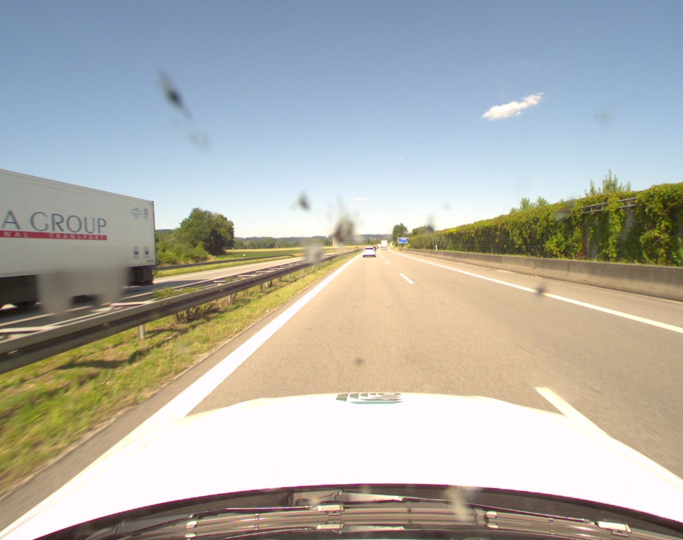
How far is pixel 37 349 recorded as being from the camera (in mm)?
4212

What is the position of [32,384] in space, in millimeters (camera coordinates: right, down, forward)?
(-3606, 1306, 4990)

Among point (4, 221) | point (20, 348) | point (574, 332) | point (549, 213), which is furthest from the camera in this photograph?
point (549, 213)

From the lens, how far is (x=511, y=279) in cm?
1682

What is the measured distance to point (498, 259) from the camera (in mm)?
24624

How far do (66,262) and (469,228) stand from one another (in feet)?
107

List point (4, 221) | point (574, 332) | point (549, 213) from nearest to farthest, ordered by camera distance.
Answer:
point (574, 332) → point (4, 221) → point (549, 213)

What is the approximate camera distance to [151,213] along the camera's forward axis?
1834 cm

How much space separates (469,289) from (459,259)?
2255cm

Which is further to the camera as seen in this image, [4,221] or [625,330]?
[4,221]

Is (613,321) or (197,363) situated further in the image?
(613,321)

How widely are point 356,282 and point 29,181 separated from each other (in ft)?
37.8

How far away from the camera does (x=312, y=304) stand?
11119 millimetres

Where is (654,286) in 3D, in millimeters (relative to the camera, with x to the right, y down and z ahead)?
(8973, 451, 10869)

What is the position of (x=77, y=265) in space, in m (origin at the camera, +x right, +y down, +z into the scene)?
(-8.73, -0.19, 13.76)

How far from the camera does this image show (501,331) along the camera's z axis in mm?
6981

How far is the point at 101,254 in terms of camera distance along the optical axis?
15.0 metres

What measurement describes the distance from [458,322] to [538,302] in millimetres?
3652

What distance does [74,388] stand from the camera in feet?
15.5

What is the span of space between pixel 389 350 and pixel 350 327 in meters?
1.88

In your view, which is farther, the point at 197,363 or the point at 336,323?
the point at 336,323

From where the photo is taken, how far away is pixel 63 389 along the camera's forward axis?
468 cm

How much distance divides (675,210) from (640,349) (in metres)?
9.86
